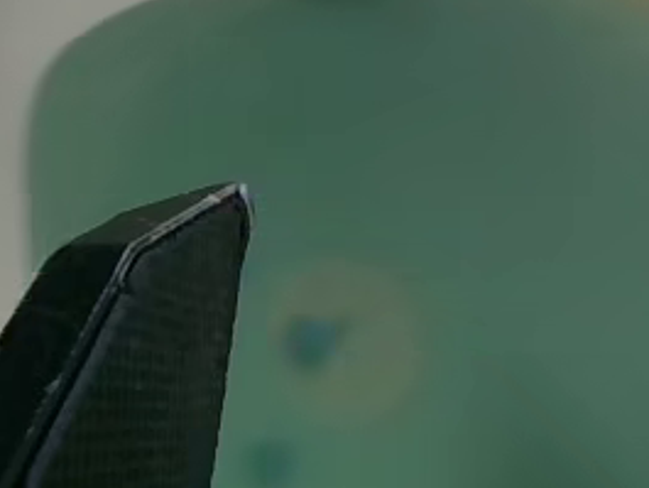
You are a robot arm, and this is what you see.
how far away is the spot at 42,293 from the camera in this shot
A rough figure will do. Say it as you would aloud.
eight centimetres
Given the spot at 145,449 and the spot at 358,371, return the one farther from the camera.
the spot at 358,371
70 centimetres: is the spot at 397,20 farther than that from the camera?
nope
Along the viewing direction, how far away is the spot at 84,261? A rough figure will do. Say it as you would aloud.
eight centimetres
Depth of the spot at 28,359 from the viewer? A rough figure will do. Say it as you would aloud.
seven centimetres
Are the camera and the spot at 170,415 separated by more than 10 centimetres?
nope
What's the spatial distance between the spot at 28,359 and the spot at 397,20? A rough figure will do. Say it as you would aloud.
twenty-six centimetres
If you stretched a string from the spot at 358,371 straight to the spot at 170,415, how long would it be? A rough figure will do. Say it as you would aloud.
thirteen centimetres
